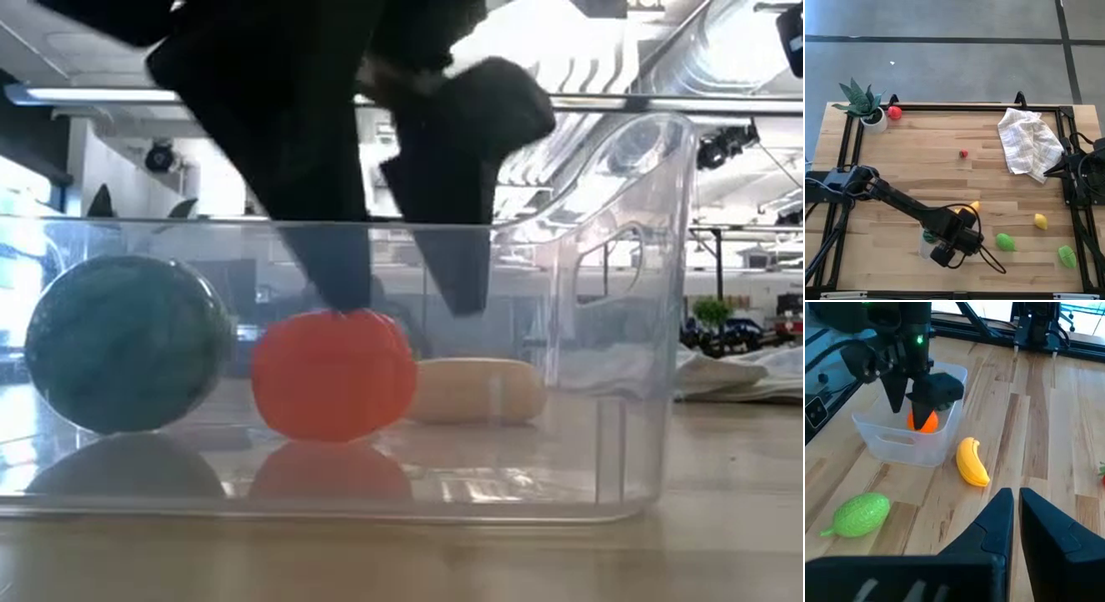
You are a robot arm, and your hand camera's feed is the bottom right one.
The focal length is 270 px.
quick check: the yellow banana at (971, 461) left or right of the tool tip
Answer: left
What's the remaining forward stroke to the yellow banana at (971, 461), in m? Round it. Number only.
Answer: 0.29
